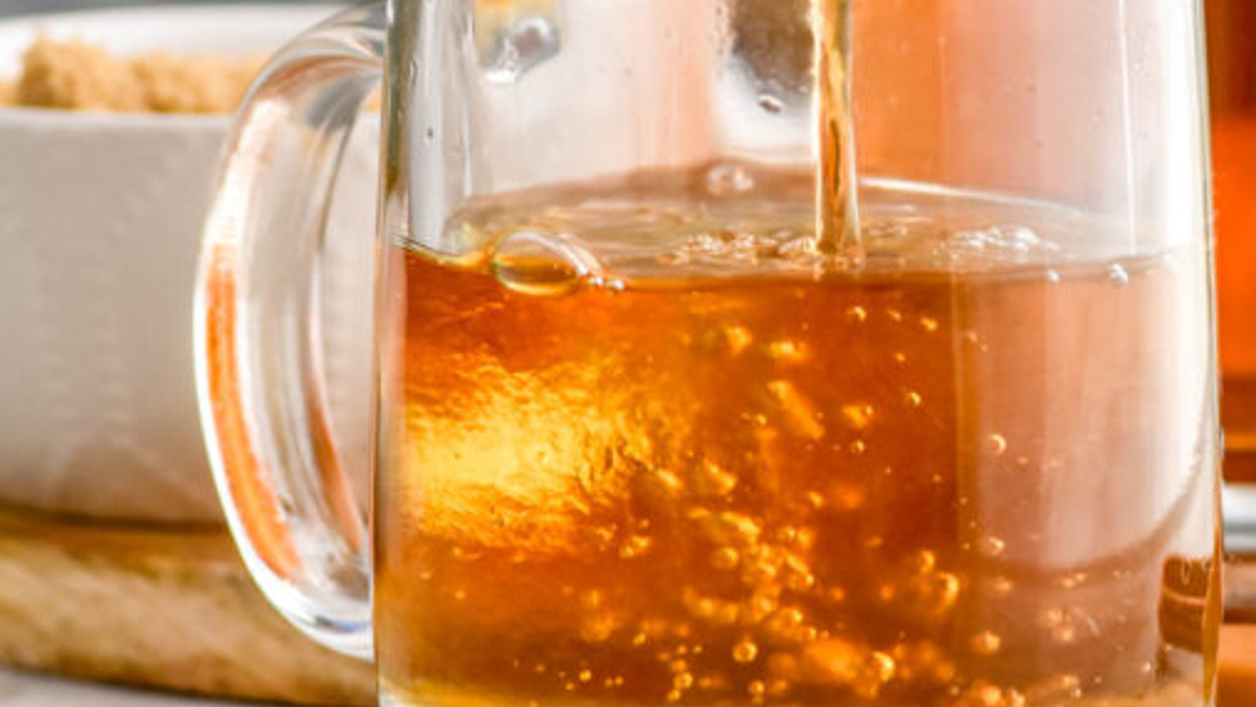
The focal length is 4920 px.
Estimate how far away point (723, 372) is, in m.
0.49
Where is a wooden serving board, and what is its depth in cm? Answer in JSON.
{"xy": [226, 631], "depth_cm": 58.5}
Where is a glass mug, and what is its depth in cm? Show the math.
Location: (760, 376)
Edge pixels: (258, 80), (1207, 651)
Size in pixels = √((1207 - 258)² + (651 - 80)²) = 1108 px
Real size ≈ 11.3 cm
Depth = focal length · real size / size in pixels = 4920 · 11.3 / 1108 = 50.2 cm
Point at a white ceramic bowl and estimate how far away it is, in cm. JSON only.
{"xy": [60, 263], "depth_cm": 60.6}
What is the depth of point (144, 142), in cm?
60.2
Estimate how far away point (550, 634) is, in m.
0.50
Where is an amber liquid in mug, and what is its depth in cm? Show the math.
Location: (794, 490)
Edge pixels: (384, 461), (1212, 512)
Size in pixels = √((1212 - 384)² + (512 - 461)²) = 830 px
Real size ≈ 8.4 cm
Depth = focal length · real size / size in pixels = 4920 · 8.4 / 830 = 49.8 cm
